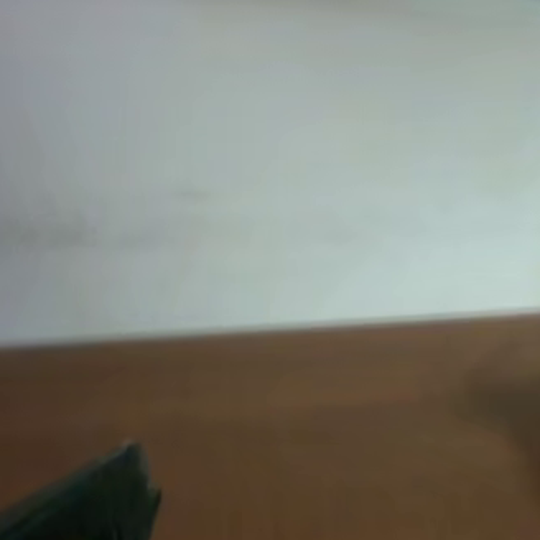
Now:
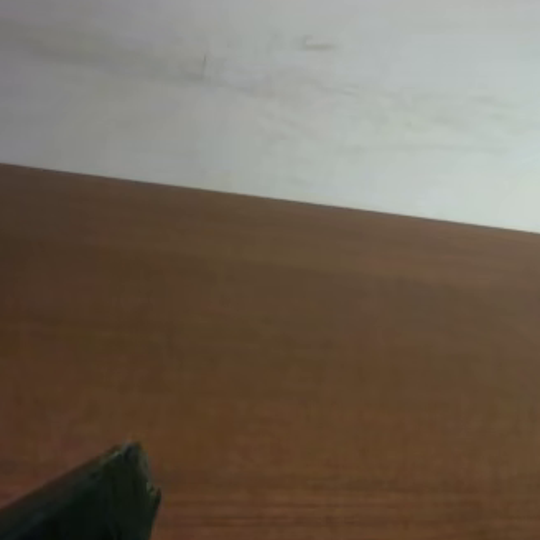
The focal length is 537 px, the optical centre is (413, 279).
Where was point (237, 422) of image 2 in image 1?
out of view
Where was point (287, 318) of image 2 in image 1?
[201, 486]
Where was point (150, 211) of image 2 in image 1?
[48, 382]
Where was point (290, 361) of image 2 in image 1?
[209, 538]
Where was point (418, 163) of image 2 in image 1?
[313, 278]
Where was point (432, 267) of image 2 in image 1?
[339, 386]
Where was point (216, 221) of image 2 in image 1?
[119, 379]
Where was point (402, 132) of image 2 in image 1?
[292, 254]
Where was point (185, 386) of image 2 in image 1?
out of view
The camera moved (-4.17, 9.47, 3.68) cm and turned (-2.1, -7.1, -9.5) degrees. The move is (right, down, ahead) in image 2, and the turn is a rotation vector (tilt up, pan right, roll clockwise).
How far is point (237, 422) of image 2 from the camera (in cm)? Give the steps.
Same point in image 1: out of view, so can't triangulate
Depth: about 32.1 cm
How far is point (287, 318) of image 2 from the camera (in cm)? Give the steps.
Same point in image 1: (201, 486)
Lens distortion: small
Corrected for the turn = (201, 486) rotated by (2.1, 7.1, 9.5) degrees = (249, 425)
Shift in y = 425 - 318 = 107 px
Pixels from centre = 425 - 279 = 146 px
Depth = (focal length * move down - pixels from centre * move ahead) / shift = (537 * 9.47 - 146 * 3.68) / 107 = (5085.39 - 537.28) / 107 = 4548.11 / 107 = 42.5 cm
